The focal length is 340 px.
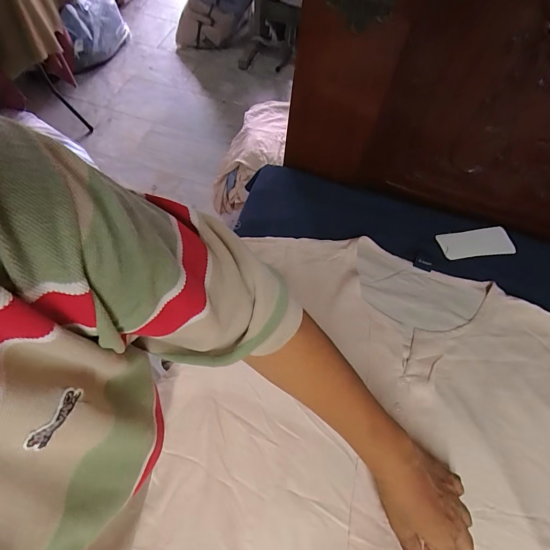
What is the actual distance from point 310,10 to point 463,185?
37.6 centimetres

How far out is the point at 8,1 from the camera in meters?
1.090

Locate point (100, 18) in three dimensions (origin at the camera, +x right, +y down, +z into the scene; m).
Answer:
(-1.118, -1.643, 2.214)

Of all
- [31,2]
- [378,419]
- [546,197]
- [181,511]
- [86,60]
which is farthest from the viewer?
[86,60]

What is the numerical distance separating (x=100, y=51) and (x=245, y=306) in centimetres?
272.9

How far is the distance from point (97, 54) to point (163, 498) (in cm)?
271.9

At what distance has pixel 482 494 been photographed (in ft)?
1.251

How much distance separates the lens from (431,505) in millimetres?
316

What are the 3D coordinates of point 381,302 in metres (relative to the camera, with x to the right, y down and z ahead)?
(0.149, 0.039, 0.482)

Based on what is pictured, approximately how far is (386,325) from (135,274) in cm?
37.6

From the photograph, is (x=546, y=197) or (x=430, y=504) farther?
(x=546, y=197)

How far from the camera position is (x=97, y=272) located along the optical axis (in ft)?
0.499

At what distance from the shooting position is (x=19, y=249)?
0.405 feet

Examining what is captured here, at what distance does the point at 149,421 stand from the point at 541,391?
466 millimetres

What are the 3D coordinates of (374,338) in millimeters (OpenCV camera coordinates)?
(131, 84, 454)

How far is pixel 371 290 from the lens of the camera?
19.30 inches

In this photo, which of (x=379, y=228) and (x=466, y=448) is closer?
(x=466, y=448)

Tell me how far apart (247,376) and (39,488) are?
0.837ft

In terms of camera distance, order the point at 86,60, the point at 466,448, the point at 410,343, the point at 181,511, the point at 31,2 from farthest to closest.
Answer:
the point at 86,60
the point at 31,2
the point at 410,343
the point at 466,448
the point at 181,511

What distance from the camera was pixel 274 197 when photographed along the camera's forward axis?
0.541 m

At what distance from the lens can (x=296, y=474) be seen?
38.0 centimetres

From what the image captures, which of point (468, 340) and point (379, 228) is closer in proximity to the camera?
point (468, 340)

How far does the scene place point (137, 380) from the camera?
0.798 ft
